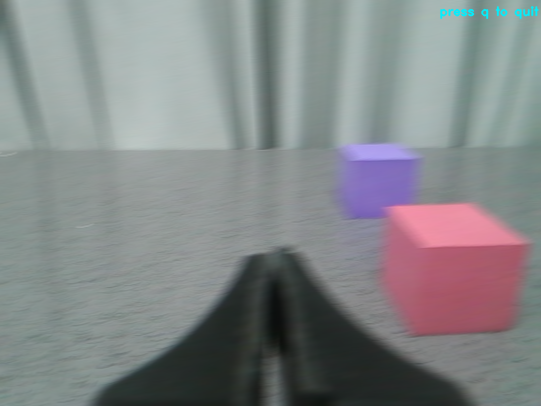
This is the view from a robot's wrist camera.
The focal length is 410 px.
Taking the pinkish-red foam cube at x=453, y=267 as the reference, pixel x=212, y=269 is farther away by 8 centimetres.
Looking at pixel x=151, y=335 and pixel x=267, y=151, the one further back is pixel x=267, y=151.
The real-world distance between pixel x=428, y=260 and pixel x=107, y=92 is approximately 55 centimetres.
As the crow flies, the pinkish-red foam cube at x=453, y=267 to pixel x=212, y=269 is 17 centimetres.
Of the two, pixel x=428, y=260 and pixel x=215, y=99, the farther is pixel x=215, y=99.
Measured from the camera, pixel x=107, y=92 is 63 centimetres away.
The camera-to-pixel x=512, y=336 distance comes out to 25 centimetres.
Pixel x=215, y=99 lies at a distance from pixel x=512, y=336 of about 50 centimetres.
